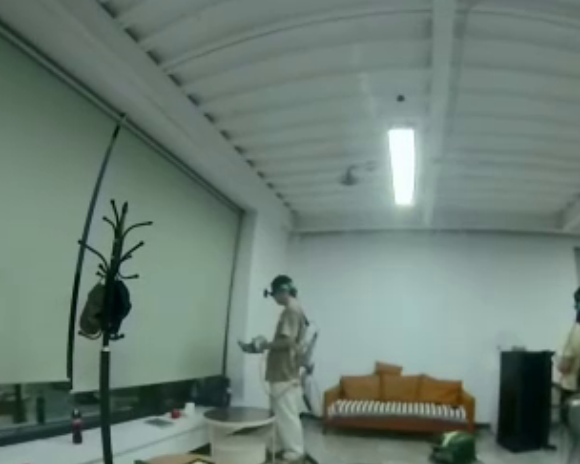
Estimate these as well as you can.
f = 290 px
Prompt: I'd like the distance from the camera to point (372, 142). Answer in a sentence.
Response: Relative to the camera, point (372, 142) sits at a depth of 2.617 m.

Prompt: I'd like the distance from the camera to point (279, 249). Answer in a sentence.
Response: Relative to the camera, point (279, 249) sits at a depth of 3.983 m.

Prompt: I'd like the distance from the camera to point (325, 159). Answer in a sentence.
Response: Relative to the camera, point (325, 159) sits at a depth of 2.984 m.

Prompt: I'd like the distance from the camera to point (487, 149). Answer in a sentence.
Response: Relative to the camera, point (487, 149) sits at a depth of 2.314 m.

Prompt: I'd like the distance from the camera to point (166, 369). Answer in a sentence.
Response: Relative to the camera, point (166, 369) sits at a depth of 2.196 m.

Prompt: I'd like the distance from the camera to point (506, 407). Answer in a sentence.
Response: Relative to the camera, point (506, 407) sits at a depth of 1.911 m.

